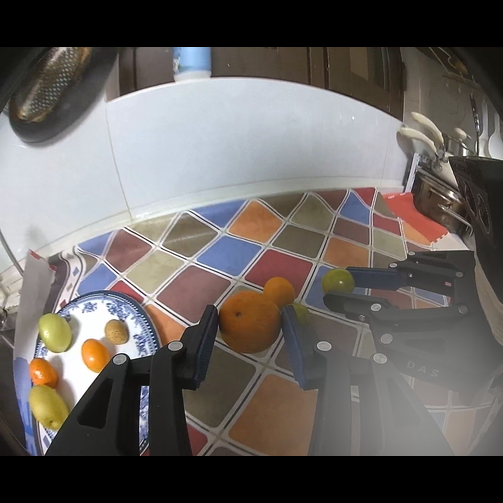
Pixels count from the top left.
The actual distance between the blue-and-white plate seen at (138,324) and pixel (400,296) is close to 31.5 cm.
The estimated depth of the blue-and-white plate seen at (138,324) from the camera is 16.8 cm.
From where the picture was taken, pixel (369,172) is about 37.6 cm away.
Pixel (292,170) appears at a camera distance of 32.1 cm.
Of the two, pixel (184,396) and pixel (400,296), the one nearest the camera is pixel (184,396).
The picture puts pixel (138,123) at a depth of 18.7 cm.
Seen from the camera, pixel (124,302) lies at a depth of 18.7 cm.
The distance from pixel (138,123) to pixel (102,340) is 28.4 cm.
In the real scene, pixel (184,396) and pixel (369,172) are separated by 54.7 cm, point to point.
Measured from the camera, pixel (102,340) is 15.6 cm away.
